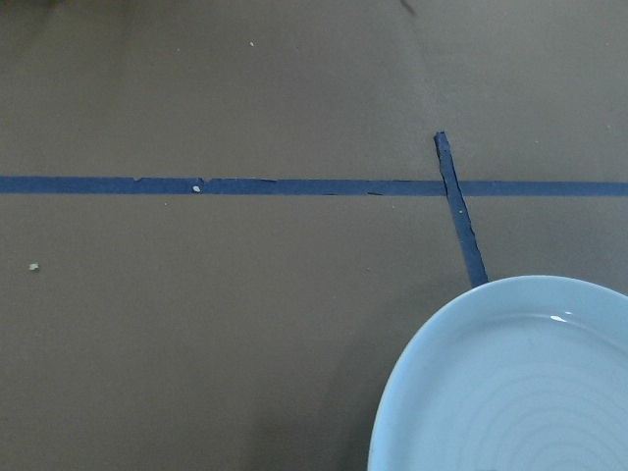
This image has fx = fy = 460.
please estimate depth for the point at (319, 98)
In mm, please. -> 269 mm.
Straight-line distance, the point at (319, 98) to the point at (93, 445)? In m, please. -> 0.206 m.
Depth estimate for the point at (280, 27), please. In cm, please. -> 29.2 cm.
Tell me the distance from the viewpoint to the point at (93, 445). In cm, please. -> 16.9 cm.
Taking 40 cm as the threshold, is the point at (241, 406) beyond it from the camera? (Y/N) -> N.
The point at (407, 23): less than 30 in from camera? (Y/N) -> Y.
